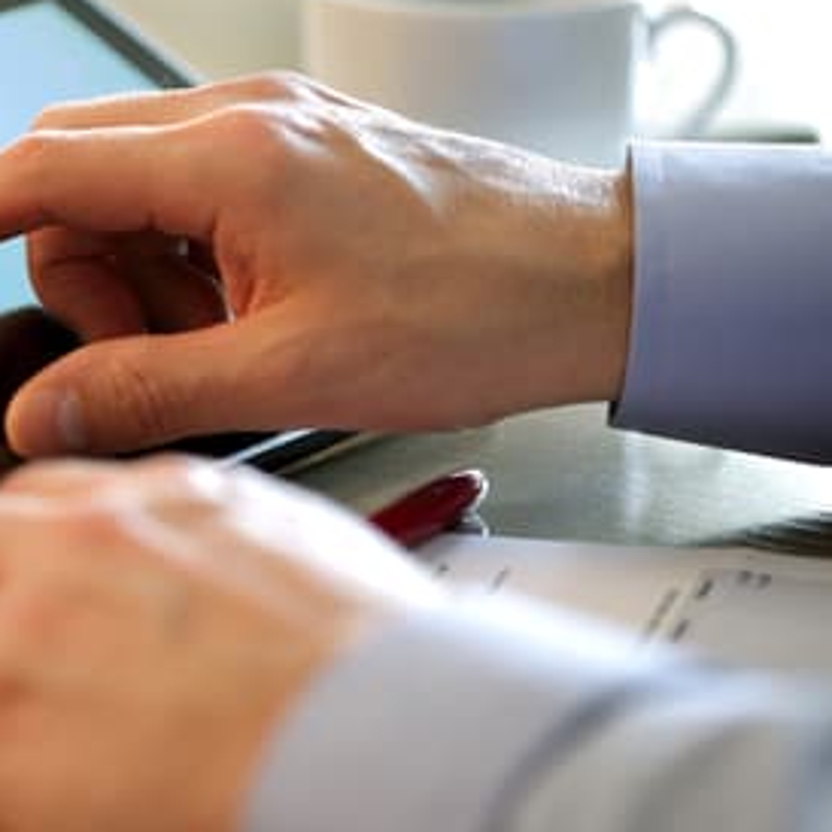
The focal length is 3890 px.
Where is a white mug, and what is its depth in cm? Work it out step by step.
Position in the image: (496, 44)
Edges: (302, 4), (730, 86)
Size in the image = √((730 - 302)² + (86 - 4)²) = 436 px
Real size ≈ 12.0 cm
Depth = focal length × real size / size in the image = 3890 × 12.0 / 436 = 107.1 cm
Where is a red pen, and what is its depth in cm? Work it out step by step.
Position in the image: (432, 508)
Edges: (381, 529), (487, 478)
Size in the image = √((487 - 381)² + (529 - 478)²) = 118 px
Real size ≈ 2.7 cm
Depth = focal length × real size / size in the image = 3890 × 2.7 / 118 = 89.0 cm
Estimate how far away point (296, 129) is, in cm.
88.7
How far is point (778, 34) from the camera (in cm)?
124.4
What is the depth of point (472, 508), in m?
0.882
